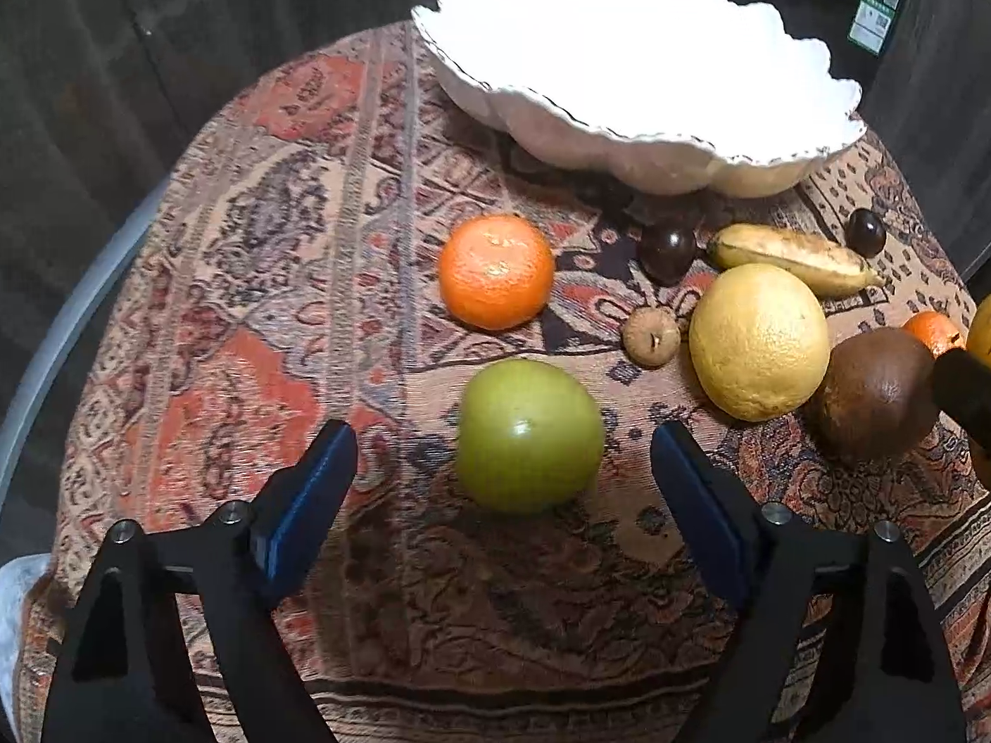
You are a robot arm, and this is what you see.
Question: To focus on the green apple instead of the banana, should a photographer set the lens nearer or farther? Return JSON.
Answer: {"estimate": "nearer"}

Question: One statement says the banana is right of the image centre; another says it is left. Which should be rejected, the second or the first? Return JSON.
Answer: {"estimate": "the second"}

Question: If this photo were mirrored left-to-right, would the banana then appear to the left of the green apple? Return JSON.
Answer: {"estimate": "yes"}

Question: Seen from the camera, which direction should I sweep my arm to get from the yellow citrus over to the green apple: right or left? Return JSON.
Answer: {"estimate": "left"}

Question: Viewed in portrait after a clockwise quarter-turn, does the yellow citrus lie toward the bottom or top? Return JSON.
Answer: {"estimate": "bottom"}

